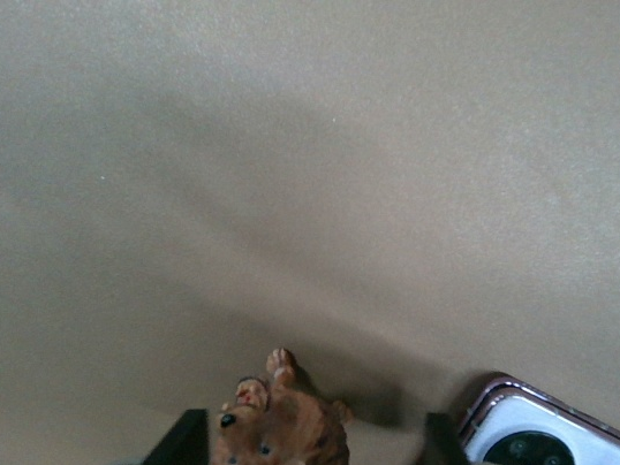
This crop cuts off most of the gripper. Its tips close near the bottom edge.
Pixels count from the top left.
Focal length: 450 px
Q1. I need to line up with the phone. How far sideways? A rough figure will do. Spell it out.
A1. Right eight centimetres.

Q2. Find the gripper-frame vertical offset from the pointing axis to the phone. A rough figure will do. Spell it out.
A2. Up one centimetre.

